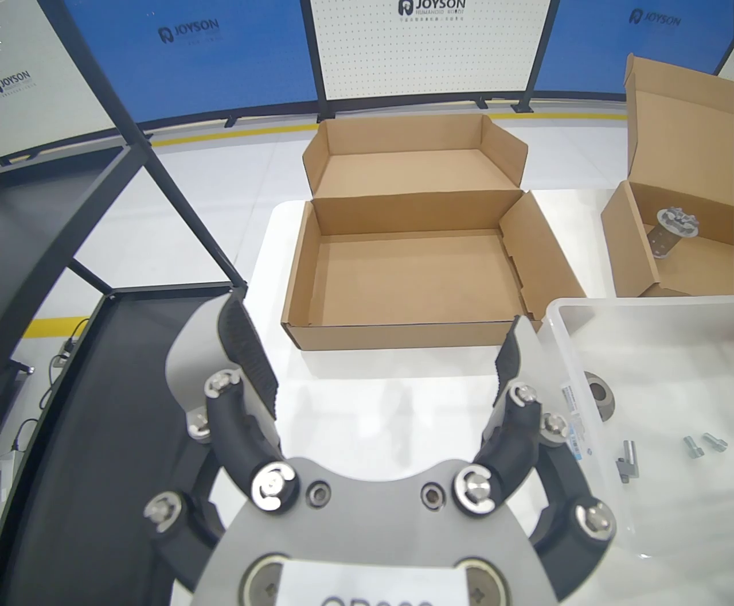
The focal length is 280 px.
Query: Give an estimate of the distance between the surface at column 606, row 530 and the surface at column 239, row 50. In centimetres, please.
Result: 188.2 cm
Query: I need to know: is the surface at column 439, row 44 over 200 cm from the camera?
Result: no
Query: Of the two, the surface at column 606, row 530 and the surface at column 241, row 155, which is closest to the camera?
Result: the surface at column 606, row 530
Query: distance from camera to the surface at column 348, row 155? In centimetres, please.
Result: 49.5 cm
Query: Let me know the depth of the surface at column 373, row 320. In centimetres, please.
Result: 34.8 cm
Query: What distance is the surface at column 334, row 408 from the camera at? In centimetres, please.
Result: 29.1 cm
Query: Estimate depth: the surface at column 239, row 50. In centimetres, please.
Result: 125.8 cm
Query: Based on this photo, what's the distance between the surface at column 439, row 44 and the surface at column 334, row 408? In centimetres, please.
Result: 182.0 cm
